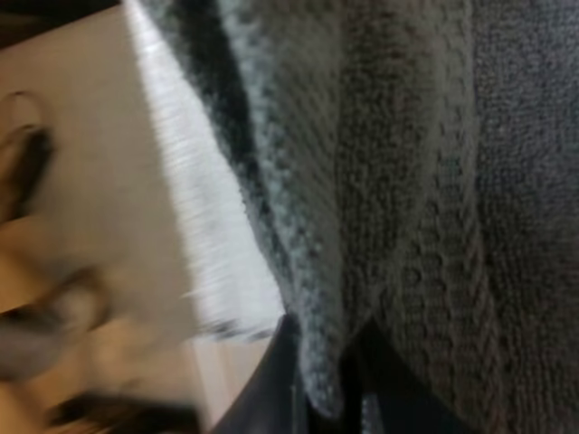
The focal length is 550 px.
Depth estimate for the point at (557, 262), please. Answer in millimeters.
Roughly 139 mm.
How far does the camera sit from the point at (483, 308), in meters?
About 0.132 m.
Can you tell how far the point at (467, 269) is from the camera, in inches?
Approximately 5.2 in.
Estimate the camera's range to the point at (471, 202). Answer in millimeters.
Roughly 134 mm from the viewpoint.
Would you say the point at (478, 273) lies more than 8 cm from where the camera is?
yep
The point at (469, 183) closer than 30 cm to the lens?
yep
